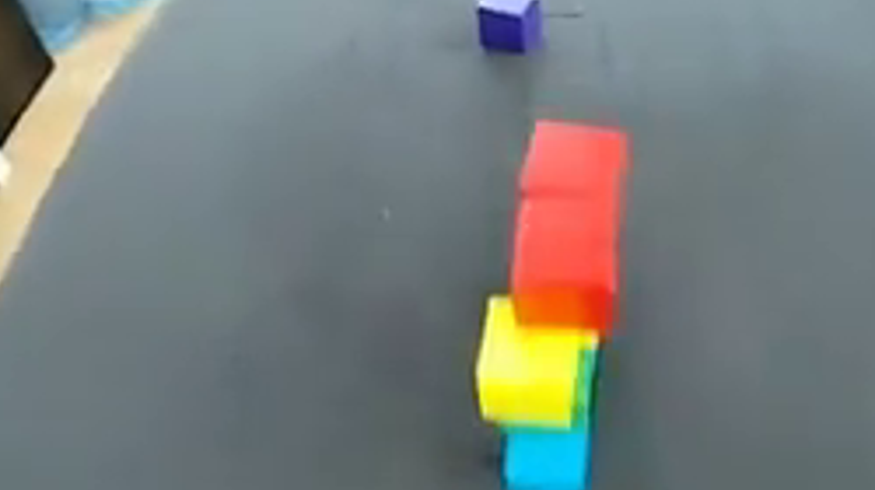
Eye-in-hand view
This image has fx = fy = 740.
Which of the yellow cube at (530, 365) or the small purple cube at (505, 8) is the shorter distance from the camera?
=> yellow cube
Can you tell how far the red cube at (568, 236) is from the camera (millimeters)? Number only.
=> 222
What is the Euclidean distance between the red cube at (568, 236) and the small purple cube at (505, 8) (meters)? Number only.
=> 0.253
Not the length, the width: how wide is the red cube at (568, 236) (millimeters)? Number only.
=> 31
